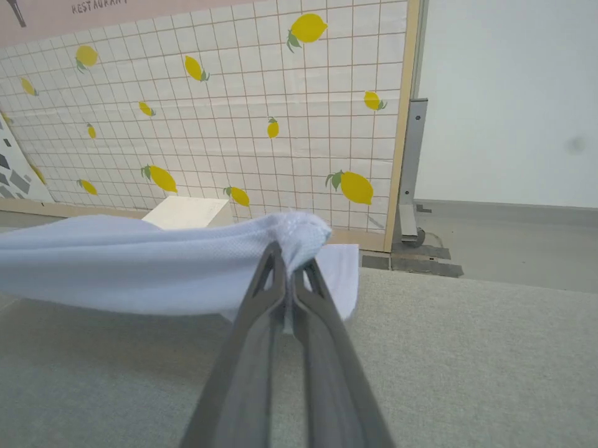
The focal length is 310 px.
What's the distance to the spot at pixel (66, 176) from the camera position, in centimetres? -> Estimated at 104.1 centimetres.
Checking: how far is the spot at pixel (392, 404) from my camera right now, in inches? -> It's roughly 8.0 inches from the lens.
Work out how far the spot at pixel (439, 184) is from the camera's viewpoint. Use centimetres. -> The camera is 91.0 centimetres from the spot at pixel (439, 184).
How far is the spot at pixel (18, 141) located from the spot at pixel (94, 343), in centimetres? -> They're about 117.9 centimetres apart.
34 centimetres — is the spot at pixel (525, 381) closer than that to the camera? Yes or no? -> Yes
